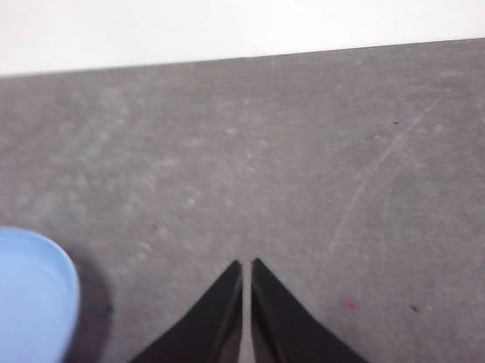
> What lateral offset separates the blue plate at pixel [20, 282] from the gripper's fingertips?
left: 16.2 cm
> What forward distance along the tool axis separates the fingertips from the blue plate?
13.4 cm
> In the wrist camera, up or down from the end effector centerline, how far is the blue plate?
down: 10.0 cm
